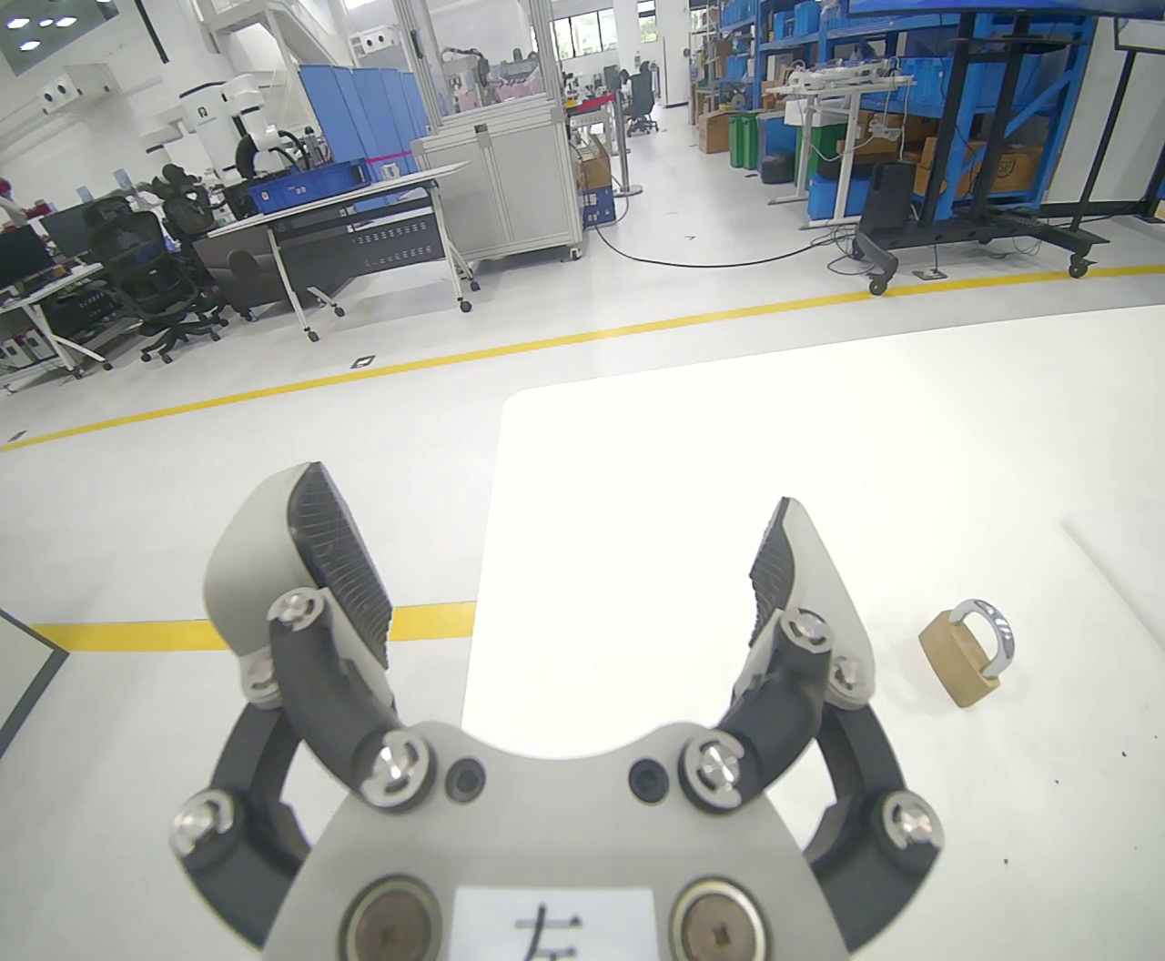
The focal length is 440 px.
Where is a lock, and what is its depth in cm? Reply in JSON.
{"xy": [965, 653], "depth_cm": 22.3}
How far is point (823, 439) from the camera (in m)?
0.386
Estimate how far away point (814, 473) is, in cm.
36.2
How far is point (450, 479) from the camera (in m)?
1.600
